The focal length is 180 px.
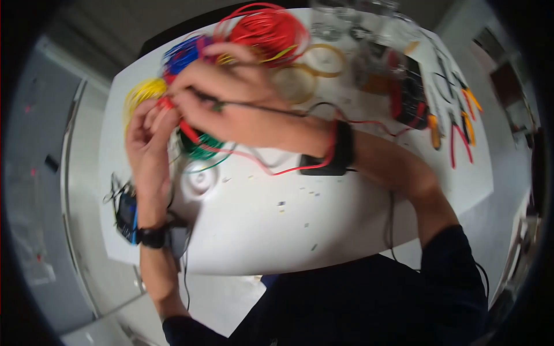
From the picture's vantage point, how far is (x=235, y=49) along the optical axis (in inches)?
6.22

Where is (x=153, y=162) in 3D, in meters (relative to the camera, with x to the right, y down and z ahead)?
(-0.157, -0.014, 0.190)

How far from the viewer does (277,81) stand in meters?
0.287

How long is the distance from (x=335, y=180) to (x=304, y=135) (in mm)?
118

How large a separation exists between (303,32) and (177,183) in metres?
0.413

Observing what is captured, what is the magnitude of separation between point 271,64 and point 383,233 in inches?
14.58

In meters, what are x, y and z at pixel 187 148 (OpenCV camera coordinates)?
(-0.157, -0.043, 0.289)

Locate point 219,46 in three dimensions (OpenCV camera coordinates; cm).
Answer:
(-6.4, -14.7, 16.1)

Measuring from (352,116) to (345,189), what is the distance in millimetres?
131

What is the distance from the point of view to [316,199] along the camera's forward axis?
0.891ft

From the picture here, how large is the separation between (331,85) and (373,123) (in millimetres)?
104

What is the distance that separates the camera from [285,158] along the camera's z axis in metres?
0.282

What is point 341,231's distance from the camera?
259 millimetres

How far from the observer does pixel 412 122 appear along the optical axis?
0.811 ft

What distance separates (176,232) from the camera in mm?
237

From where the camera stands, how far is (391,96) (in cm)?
26.8

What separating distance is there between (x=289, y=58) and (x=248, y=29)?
0.112 metres

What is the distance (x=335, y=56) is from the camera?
286mm
